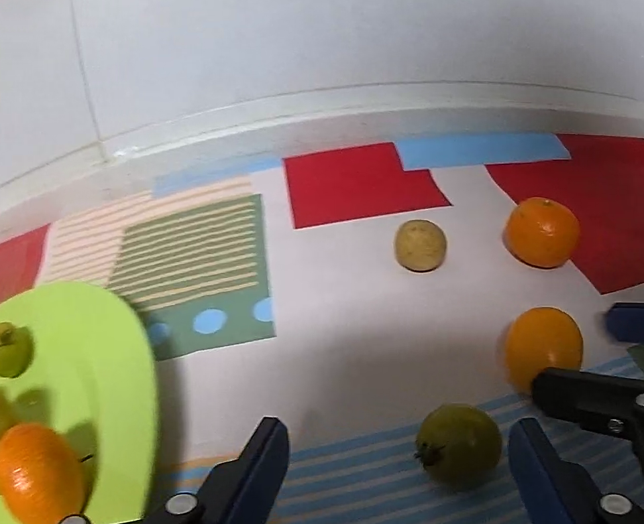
- The lime plate at <99, 347> — depth? Round it.
- Roughly 17 cm
- From the lime plate at <99, 347>, how far is the spot at <260, 237>? Round it.
- Roughly 12 cm
- the green guava at <458, 444> or the dull yellow fruit at <420, 245> nearer to camera
- The green guava
- What distance separates the patterned mat at <377, 333> from the camera? Round it.
- Roughly 18 cm
- Estimate the distance from the camera to the spot at <183, 475>. Round it.
- Roughly 13 cm
- Depth reading at the spot at <598, 349>? Round it.
- Roughly 16 cm
